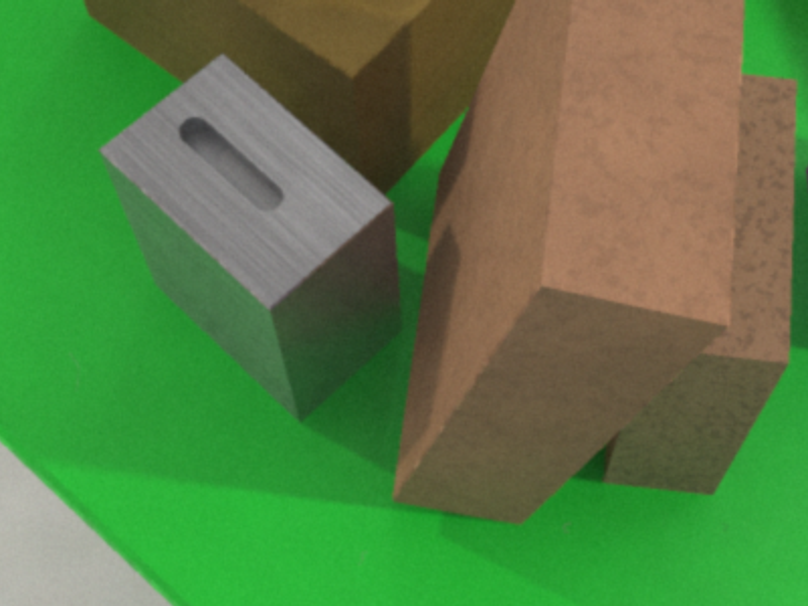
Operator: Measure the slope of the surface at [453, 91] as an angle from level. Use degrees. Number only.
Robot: 90
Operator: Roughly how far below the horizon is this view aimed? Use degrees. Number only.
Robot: 64
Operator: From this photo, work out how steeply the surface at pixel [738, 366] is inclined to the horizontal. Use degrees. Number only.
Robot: 88
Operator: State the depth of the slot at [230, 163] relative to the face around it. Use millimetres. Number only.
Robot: 6
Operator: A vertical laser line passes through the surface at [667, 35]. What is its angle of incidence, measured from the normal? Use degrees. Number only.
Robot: 13
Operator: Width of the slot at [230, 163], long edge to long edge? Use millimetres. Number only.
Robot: 8
